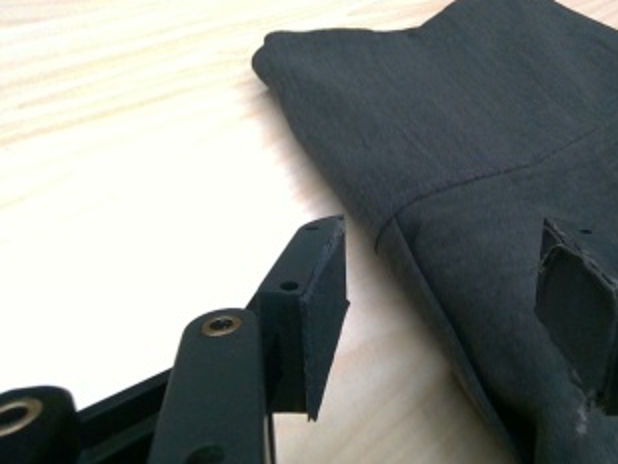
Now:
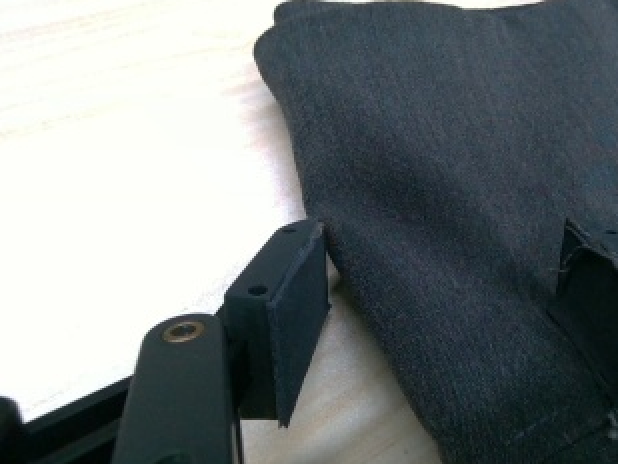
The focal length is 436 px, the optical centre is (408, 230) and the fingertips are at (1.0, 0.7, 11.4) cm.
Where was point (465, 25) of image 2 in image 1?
[381, 42]
